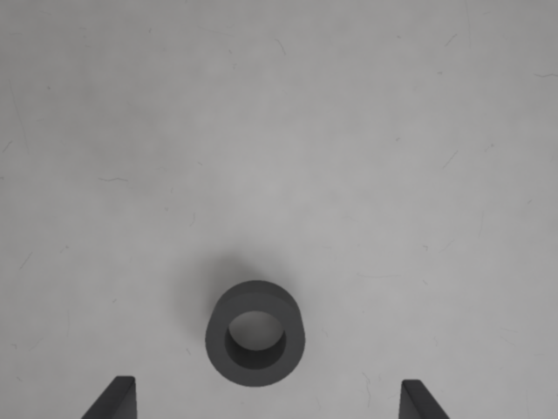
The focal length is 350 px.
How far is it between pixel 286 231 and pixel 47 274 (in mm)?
133

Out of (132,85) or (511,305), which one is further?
(511,305)

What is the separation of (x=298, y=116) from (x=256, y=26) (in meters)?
0.050

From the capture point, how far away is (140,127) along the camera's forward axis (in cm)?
18.2

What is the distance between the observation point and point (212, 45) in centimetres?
17.8

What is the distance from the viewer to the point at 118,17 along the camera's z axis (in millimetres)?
175

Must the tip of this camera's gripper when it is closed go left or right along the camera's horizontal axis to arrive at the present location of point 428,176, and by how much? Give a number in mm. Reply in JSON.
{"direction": "right", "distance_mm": 85}

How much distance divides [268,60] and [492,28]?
11.8 cm

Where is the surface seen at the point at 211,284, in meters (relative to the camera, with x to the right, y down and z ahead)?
(-0.038, 0.042, 0.194)

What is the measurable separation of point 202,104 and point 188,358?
142 millimetres

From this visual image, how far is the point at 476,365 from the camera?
0.206 metres

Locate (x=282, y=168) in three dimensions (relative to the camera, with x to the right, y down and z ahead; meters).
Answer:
(0.002, -0.022, 0.187)

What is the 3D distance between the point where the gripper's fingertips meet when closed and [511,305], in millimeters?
157

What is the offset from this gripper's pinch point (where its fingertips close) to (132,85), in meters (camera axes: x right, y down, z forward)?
(-0.072, -0.135, 0.051)

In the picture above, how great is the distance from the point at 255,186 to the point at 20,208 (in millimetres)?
126

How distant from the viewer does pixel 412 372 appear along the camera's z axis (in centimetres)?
20.5

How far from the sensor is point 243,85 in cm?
18.1

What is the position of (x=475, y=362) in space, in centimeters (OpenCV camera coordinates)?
(11.6, 9.0, 20.5)

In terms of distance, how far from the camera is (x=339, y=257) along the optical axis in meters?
0.195

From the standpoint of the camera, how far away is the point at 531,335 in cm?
20.4

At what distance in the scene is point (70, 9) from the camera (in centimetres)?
17.4

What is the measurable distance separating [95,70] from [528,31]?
8.87 inches
